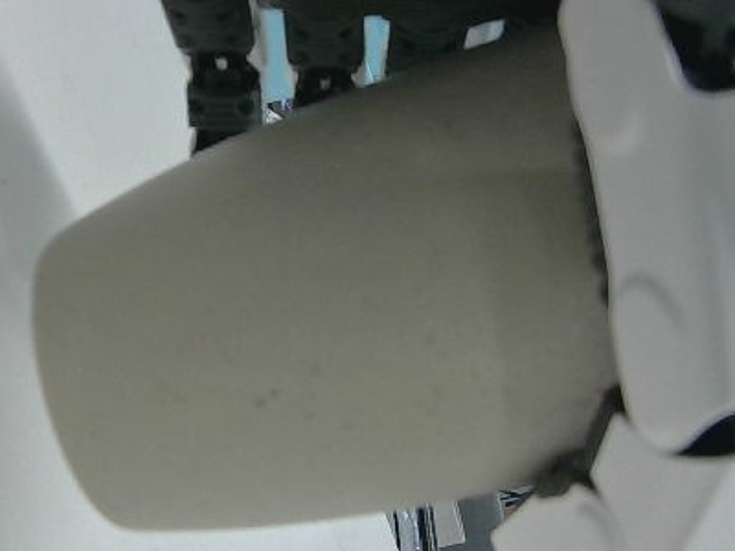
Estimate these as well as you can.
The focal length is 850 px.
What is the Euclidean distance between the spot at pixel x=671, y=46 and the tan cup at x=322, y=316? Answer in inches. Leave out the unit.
2.0
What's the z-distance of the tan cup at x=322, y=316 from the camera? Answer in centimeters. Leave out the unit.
10.3
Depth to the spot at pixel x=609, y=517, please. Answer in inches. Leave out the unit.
3.8
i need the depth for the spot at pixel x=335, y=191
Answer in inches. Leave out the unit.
4.1
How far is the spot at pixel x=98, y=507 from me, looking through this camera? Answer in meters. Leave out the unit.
0.122
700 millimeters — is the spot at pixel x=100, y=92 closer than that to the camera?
Yes.
